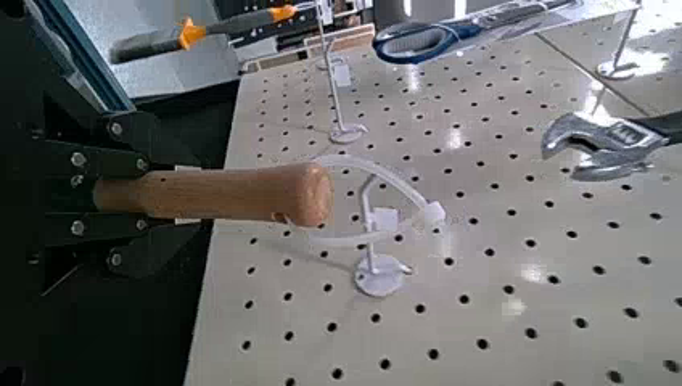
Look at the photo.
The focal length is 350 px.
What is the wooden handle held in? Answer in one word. Gripper
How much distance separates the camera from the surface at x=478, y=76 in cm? 39.6 centimeters
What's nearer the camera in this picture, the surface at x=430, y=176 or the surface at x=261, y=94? The surface at x=430, y=176
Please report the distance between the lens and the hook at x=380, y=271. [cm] 24.2 centimeters
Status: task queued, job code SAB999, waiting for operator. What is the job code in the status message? The job code is SAB999.
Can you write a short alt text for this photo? A gripper holds a wooden handle with a white plastic loop near a pegboard where tools hang.
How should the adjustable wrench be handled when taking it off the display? Grip it firmly by its handle and lift it clear, because the metal head is heavy.
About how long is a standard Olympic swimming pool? An Olympic swimming pool is 50 metres long.
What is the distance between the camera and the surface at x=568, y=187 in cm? 26.6 centimeters
